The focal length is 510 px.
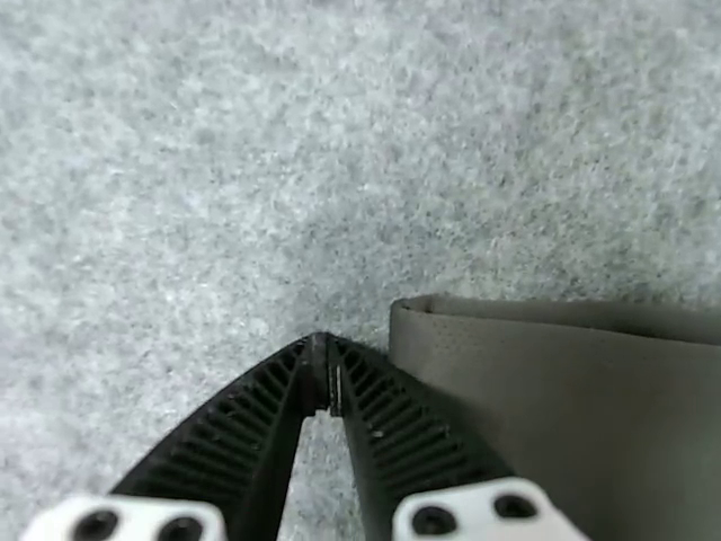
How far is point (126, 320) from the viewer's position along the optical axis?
0.379 ft

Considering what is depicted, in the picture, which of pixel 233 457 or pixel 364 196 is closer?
pixel 233 457

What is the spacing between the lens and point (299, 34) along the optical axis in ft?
0.338

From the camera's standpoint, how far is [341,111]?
0.106 metres

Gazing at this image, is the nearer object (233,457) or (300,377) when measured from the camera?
(233,457)

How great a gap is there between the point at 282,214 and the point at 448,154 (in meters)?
0.038

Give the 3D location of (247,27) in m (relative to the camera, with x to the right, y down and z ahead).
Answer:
(-0.020, -0.047, 0.102)

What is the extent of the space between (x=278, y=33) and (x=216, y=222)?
0.041 metres

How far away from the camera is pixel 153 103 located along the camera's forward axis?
0.345 ft

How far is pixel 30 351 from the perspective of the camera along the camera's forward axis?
116 millimetres

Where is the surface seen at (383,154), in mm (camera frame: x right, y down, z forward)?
(8, -23, 108)

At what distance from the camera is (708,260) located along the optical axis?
11.5 centimetres

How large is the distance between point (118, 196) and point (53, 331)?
0.035m

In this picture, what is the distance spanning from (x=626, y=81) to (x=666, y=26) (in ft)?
0.043

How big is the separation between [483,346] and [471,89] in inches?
2.09

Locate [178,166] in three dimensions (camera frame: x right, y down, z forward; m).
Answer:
(-0.035, -0.021, 0.108)

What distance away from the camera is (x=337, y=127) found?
0.107 m

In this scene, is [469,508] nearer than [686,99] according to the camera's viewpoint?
Yes

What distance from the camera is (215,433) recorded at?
92mm

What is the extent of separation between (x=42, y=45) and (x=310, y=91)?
0.054m

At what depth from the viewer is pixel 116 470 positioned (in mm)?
124
